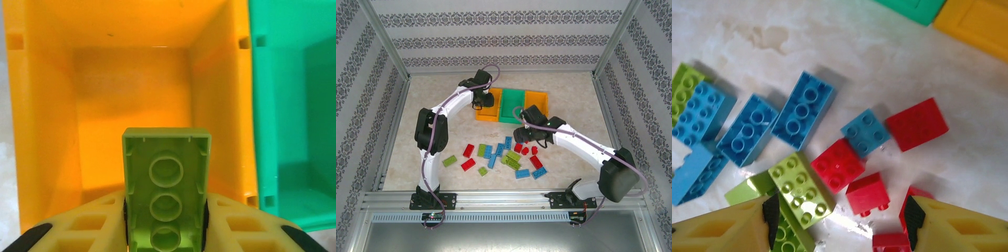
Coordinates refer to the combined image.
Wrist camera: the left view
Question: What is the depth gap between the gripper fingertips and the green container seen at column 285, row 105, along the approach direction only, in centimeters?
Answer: Looks like 12.5 cm.

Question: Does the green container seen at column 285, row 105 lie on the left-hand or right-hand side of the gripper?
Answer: right

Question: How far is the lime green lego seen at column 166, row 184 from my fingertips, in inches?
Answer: It measures 0.7 in.

